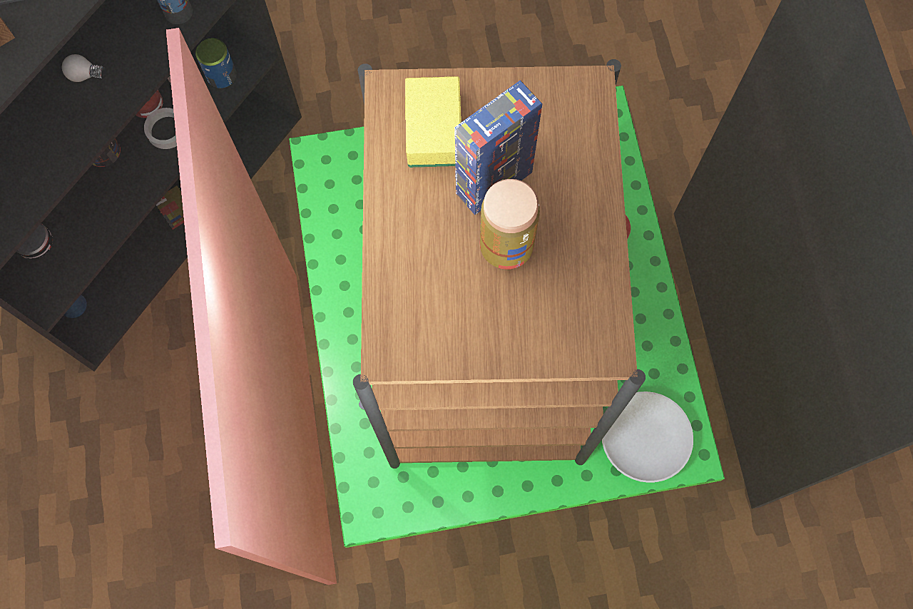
closer: the bowl @ (650,438) or the sponge @ (431,120)	the sponge
the box @ (496,144) observed depth	1.1 m
pixel (144,61) depth estimate	2.1 m
